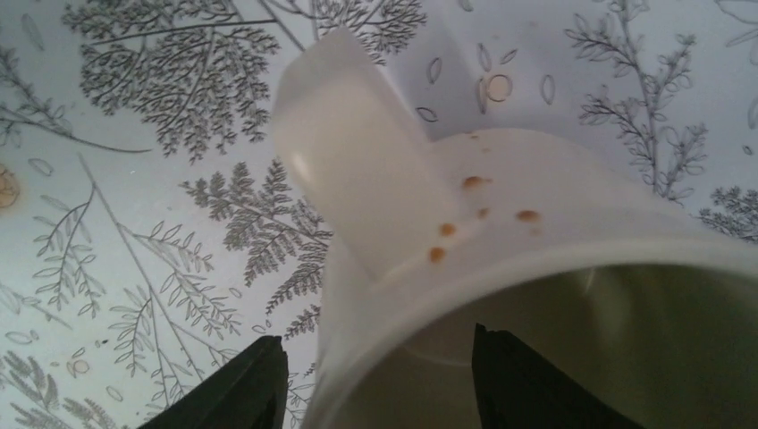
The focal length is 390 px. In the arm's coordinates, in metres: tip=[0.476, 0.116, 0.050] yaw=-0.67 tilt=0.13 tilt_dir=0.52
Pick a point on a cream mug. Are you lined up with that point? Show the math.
Cream mug: pixel (498, 236)
Spot straight below the gripper: (384, 279)
Offset right in the picture ≈ 0.014 m
Offset up in the picture ≈ 0.043 m
Picture right, in the arm's axes = (cos(yaw), sin(yaw)) = (cos(-0.67), sin(-0.67)) = (0.784, -0.621)
Picture up, in the arm's axes = (-sin(yaw), cos(yaw)) = (0.621, 0.784)
Move = offset right * picture right + offset up * picture up = 0.014 * (0.784, -0.621) + 0.043 * (0.621, 0.784) = (0.038, 0.025) m
Goal = tip + move = (0.476, 0.116) + (0.038, 0.025) = (0.514, 0.141) m
Distance to move = sqrt(0.038^2 + 0.025^2) = 0.045 m
Lined up (within 0.02 m)? 0.045 >= 0.02, so no
